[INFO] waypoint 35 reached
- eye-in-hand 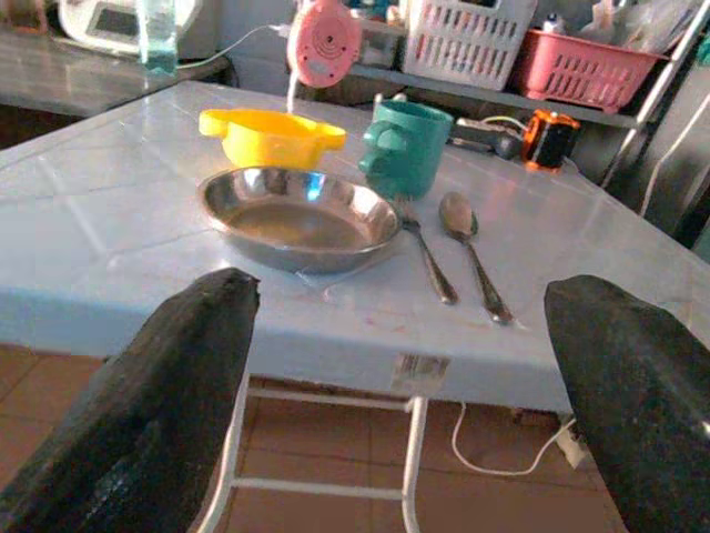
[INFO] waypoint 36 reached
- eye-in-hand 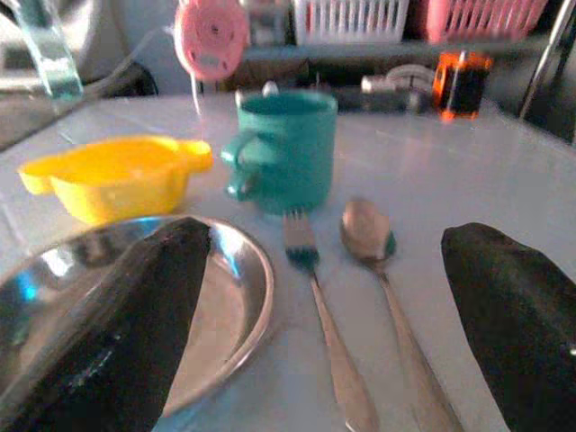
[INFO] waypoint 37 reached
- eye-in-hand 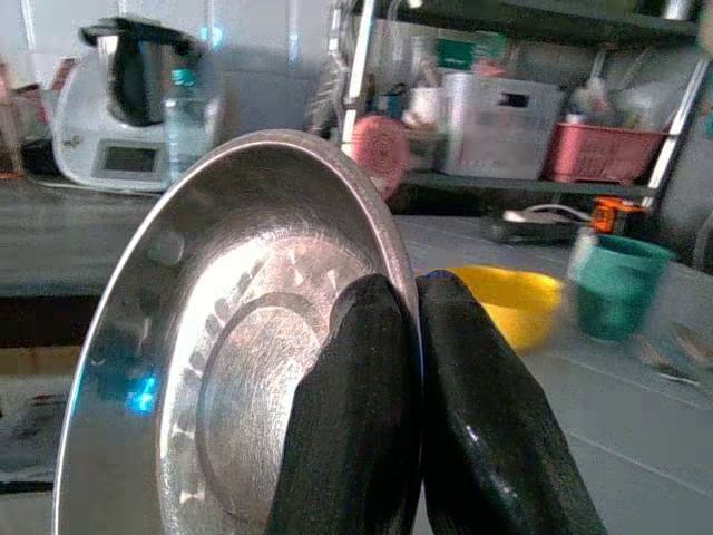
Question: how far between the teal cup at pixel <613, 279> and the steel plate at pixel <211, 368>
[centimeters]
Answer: 37.9

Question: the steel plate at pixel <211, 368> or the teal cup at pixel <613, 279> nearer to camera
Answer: steel plate

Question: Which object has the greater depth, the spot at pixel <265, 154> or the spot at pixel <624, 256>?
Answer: spot at pixel <624, 256>

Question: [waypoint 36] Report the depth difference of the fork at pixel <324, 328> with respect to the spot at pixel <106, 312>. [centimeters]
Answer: 15.8

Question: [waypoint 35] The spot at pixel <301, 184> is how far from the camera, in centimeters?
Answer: 42.6

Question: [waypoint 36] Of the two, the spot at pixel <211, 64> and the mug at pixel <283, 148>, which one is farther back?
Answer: spot at pixel <211, 64>

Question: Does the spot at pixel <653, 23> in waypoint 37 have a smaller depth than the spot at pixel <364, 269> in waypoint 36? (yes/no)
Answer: No

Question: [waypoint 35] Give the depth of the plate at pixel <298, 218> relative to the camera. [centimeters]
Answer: 39.7

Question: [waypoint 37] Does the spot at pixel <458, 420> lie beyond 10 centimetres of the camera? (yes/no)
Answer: No

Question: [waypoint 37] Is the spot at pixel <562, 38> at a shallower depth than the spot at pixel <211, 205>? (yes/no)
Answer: No

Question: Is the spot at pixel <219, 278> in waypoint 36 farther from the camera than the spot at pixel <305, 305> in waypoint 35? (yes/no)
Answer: No

